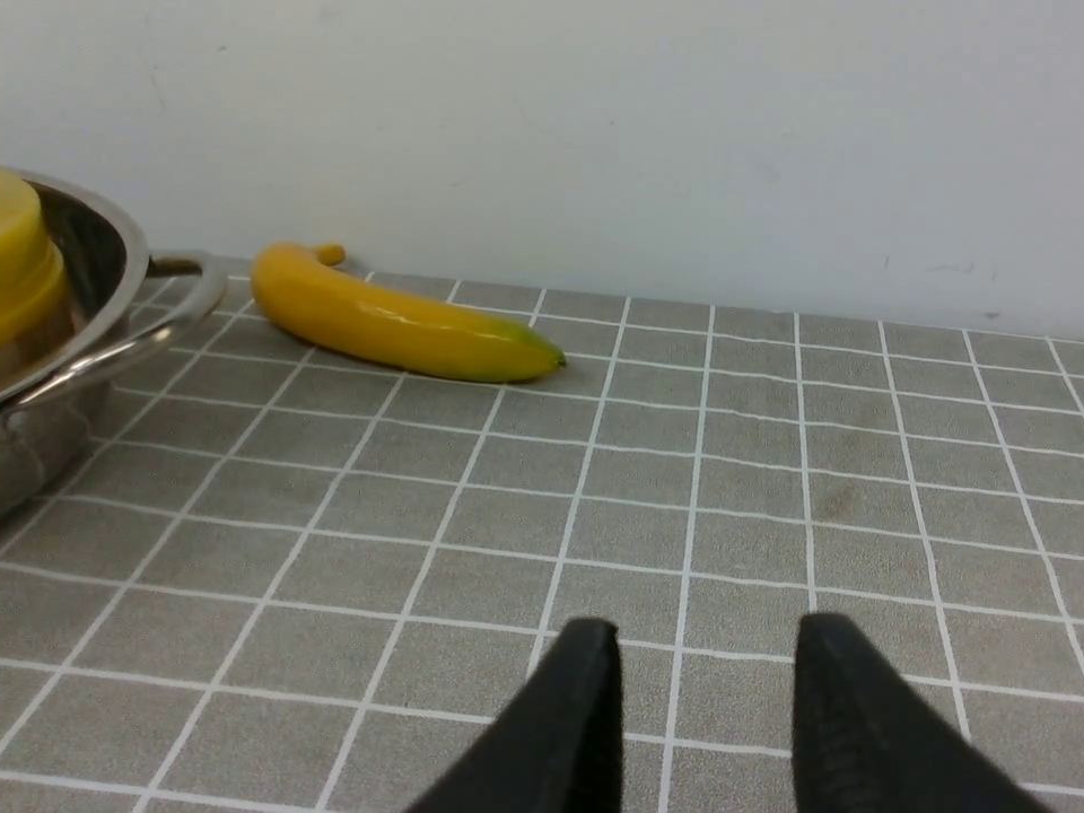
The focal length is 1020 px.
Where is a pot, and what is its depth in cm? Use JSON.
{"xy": [9, 438], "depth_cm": 34.9}
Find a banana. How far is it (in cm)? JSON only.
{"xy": [407, 331], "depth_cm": 48.8}
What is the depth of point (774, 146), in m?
0.548
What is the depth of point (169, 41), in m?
0.537
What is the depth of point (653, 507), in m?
0.424
